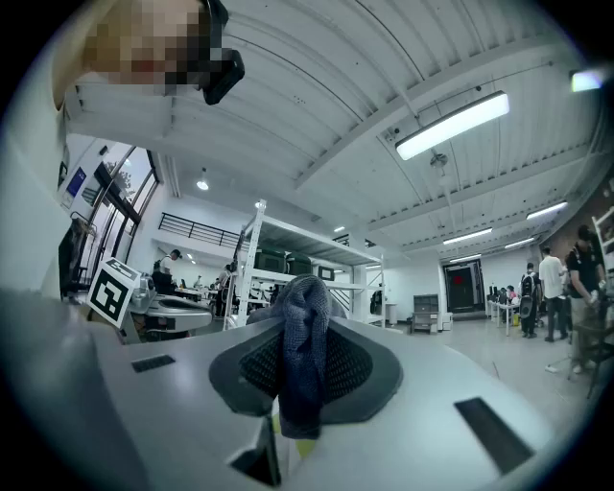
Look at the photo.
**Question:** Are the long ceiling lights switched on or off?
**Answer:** The long ceiling lights are switched on.

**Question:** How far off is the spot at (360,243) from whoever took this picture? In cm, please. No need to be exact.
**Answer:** 278 cm

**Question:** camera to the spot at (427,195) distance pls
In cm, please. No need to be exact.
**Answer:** 196 cm

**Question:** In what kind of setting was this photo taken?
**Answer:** The photo was taken in a large indoor workshop or laboratory with a high white ceiling.

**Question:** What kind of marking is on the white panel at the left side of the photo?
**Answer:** A black-and-white square fiducial marker

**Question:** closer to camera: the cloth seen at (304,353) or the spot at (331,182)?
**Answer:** The cloth seen at (304,353)

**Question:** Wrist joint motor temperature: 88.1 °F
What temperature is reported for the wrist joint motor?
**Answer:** 88.1 °F

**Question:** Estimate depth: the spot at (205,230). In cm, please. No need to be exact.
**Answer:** 574 cm

